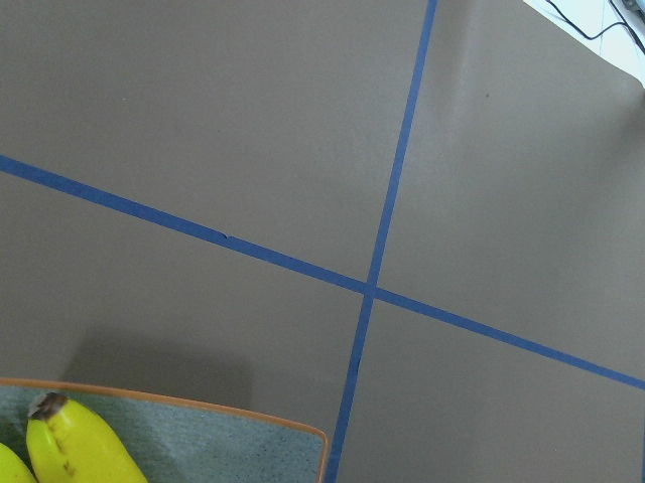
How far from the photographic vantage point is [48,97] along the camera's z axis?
321 mm

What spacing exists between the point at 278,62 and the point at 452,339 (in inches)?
11.68

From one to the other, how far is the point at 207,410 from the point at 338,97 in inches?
11.27

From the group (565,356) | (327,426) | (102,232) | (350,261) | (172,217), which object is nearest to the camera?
(102,232)

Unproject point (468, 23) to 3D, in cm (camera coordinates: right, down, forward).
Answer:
(15.9, -24.1, 51.2)

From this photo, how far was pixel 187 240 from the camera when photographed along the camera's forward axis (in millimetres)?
348

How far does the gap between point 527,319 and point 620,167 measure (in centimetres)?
26.7

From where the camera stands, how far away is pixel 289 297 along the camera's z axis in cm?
37.7

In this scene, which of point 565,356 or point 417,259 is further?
point 565,356

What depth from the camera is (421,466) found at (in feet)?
1.338

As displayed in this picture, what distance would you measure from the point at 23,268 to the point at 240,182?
0.160 metres

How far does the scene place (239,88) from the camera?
383 mm

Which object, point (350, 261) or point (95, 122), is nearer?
point (95, 122)

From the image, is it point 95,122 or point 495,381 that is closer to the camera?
point 95,122

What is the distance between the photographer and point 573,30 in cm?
78.2

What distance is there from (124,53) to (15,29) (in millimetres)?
70

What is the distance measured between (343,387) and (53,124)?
0.959 ft

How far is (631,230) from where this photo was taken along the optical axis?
58.8 centimetres

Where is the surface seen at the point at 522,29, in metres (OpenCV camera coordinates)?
(0.236, -0.253, 0.550)

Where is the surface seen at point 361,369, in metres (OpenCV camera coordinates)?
(0.033, 0.107, 0.396)

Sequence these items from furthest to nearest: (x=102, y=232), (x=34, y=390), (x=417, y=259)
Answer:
1. (x=417, y=259)
2. (x=102, y=232)
3. (x=34, y=390)

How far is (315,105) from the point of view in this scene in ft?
1.356

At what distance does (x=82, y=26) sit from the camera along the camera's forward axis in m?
0.337
